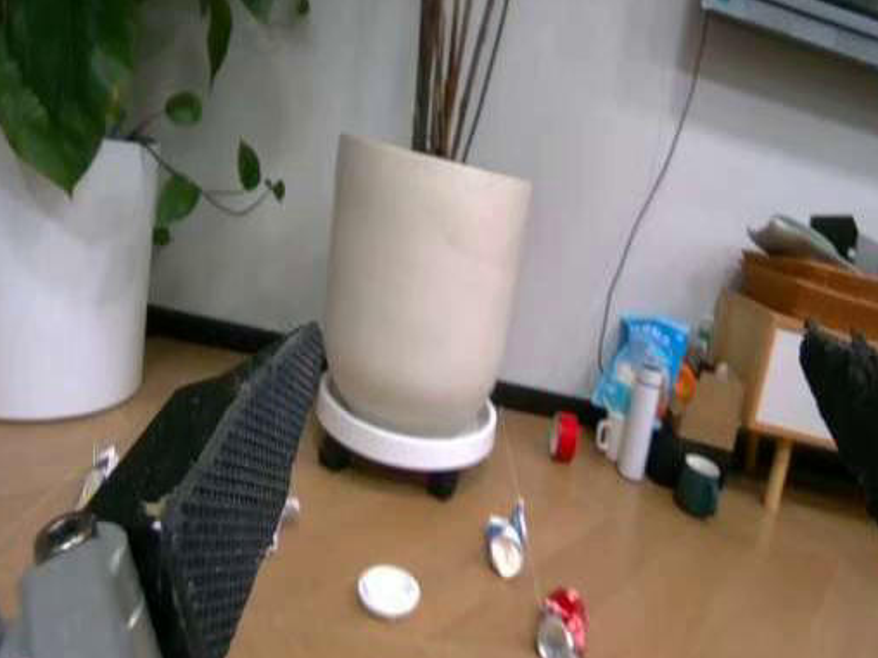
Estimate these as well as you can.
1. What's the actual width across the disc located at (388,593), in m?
about 0.096 m
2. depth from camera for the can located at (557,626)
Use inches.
about 32.1 in
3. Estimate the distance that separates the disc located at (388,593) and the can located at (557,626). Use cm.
about 25.7 cm
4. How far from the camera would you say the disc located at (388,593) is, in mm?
about 843 mm
